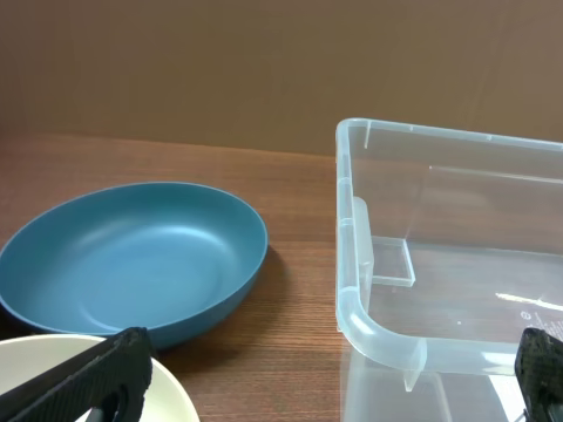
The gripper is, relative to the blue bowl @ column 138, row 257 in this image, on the right.
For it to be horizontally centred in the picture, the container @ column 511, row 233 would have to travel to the left.
